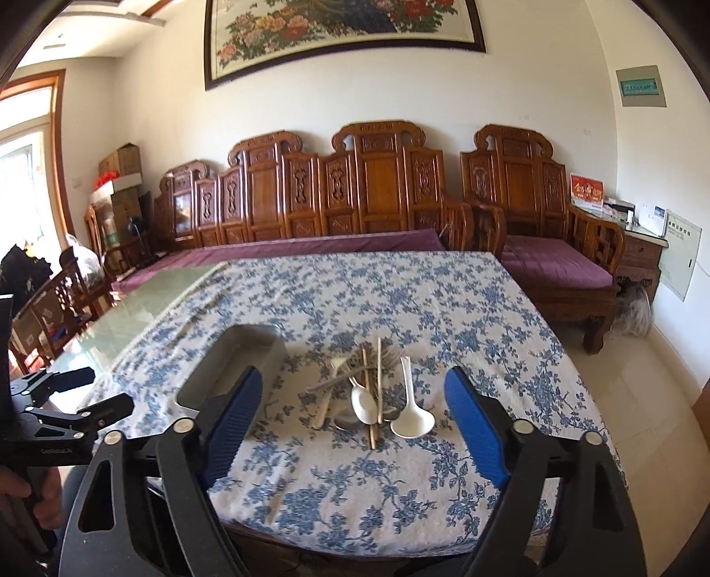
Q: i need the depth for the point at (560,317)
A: Its depth is about 35.2 in.
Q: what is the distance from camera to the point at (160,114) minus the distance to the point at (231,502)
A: By about 44.3 in.
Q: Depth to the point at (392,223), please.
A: 57.3 in or so.
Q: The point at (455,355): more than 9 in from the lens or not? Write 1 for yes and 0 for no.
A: 1
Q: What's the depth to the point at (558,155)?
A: Roughly 45.6 in from the viewpoint.
